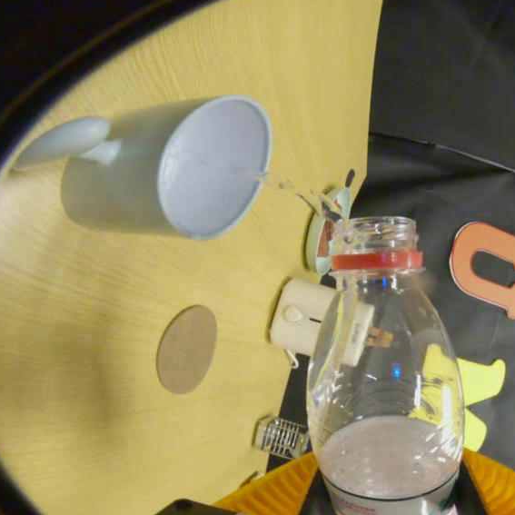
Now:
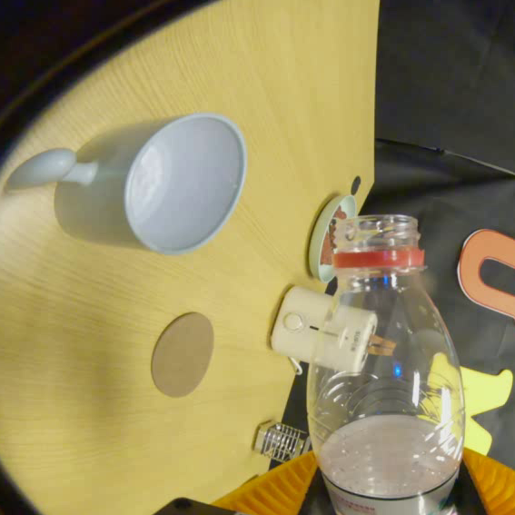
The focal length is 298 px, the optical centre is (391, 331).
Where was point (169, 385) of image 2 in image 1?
[173, 382]
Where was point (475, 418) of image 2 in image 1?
[470, 408]
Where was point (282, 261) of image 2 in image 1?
[281, 253]
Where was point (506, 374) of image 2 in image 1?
[499, 364]
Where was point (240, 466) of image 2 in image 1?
[240, 464]
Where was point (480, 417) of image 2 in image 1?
[475, 407]
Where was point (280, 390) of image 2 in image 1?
[278, 383]
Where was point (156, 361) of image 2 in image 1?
[161, 357]
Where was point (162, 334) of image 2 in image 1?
[167, 329]
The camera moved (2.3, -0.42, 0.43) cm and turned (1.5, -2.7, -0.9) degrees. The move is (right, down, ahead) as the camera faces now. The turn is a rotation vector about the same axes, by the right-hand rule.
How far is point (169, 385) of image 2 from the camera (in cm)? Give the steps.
In image 1: (173, 382)
Lens distortion: too large to triangulate
Depth by eye ≈ 25.2 cm
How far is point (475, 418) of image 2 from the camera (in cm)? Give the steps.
In image 1: (470, 408)
Lens distortion: too large to triangulate
Depth by eye ≈ 87.3 cm
